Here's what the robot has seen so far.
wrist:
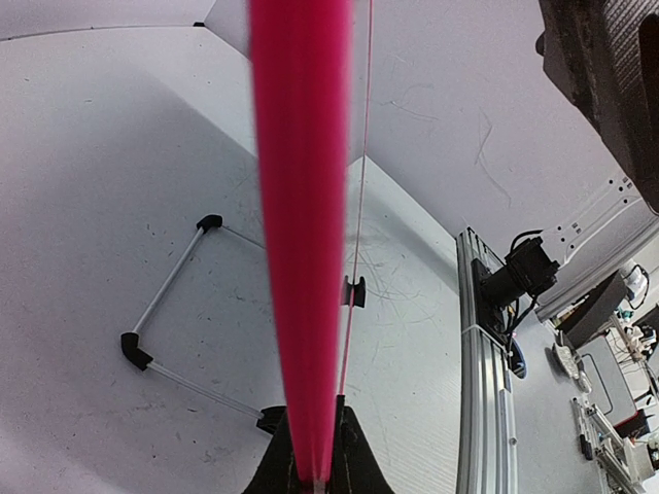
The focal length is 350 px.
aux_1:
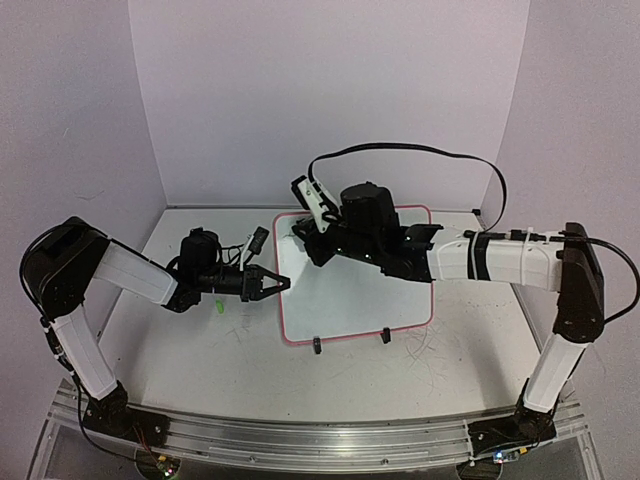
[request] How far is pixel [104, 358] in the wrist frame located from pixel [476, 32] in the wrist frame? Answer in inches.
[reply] Approx. 28.1 inches
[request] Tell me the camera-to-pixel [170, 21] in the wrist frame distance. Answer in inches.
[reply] Approx. 22.0 inches
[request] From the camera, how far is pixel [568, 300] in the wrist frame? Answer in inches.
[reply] Approx. 27.3 inches
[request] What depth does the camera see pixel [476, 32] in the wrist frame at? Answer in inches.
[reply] Approx. 20.8 inches
